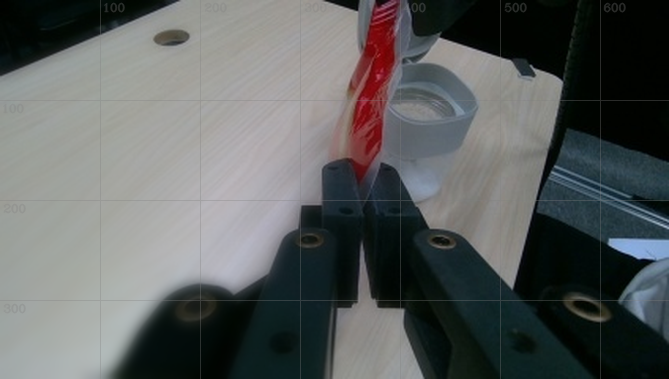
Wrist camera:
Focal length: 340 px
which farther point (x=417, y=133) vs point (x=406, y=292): Point (x=417, y=133)
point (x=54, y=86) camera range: 40.3 centimeters
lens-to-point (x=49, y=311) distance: 24.0 centimeters
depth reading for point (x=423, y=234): 7.8 centimeters
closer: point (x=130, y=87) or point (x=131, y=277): Point (x=131, y=277)
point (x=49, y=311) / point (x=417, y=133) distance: 29.0 centimeters
